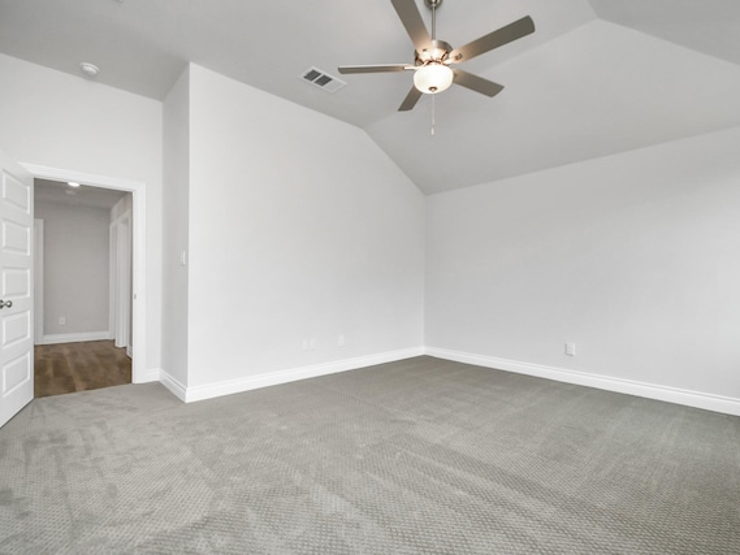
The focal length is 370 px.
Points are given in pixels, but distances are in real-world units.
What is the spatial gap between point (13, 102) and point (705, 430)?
6454 millimetres

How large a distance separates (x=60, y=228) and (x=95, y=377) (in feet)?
13.7

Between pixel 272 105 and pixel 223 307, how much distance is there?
7.28 feet

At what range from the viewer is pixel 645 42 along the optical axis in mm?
2768

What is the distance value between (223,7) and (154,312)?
9.95 feet

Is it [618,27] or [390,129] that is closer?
[618,27]

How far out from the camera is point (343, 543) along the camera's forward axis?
1610 millimetres

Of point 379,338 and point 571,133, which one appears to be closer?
point 571,133

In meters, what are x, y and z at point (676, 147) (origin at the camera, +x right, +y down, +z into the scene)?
(2.92, -1.24, 3.43)

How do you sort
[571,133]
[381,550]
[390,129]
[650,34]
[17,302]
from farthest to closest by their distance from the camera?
[390,129], [571,133], [17,302], [650,34], [381,550]

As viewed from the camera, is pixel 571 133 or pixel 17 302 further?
pixel 571 133

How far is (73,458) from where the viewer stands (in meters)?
2.41

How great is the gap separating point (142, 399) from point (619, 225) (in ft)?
16.5

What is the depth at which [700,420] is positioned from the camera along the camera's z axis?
2.99 m

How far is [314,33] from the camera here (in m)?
3.02

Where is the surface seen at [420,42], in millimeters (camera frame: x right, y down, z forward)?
(318, -1459, 2300)

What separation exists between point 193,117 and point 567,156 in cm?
391

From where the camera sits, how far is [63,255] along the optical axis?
281 inches

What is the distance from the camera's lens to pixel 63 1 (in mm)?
2786

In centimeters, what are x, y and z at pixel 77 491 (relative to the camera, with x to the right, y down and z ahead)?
(-153, 113, 202)

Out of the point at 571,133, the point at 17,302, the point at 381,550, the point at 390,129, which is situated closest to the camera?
the point at 381,550

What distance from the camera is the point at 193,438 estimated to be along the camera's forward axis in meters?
2.69

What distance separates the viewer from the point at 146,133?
13.6 feet
